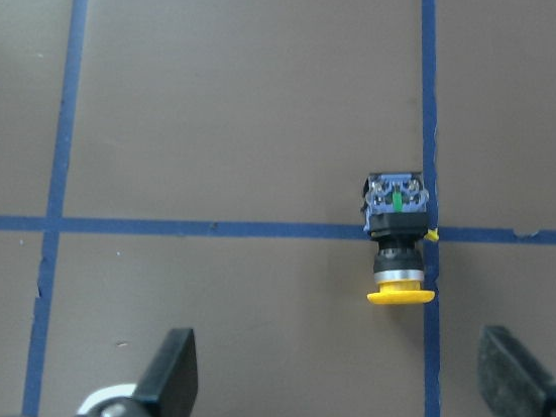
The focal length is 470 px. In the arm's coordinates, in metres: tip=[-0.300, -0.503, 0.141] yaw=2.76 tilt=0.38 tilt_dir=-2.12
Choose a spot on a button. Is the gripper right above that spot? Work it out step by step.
Button: at (400, 237)
Spot straight below the gripper: (312, 330)
Offset right in the picture ~ 0.050 m
Offset up in the picture ~ 0.053 m
Picture right, in the arm's axes = (cos(yaw), sin(yaw)) = (cos(2.76), sin(2.76)) = (-0.928, 0.372)
Picture up, in the arm's axes = (-sin(yaw), cos(yaw)) = (-0.372, -0.928)
Move = offset right * picture right + offset up * picture up = 0.050 * (-0.928, 0.372) + 0.053 * (-0.372, -0.928) = (-0.066, -0.031) m
Target = tip + move = (-0.300, -0.503) + (-0.066, -0.031) = (-0.366, -0.534) m
Distance to move = sqrt((-0.066)**2 + (-0.031)**2) = 0.073 m
Lined up (within 0.02 m)? 0.073 >= 0.02, so no
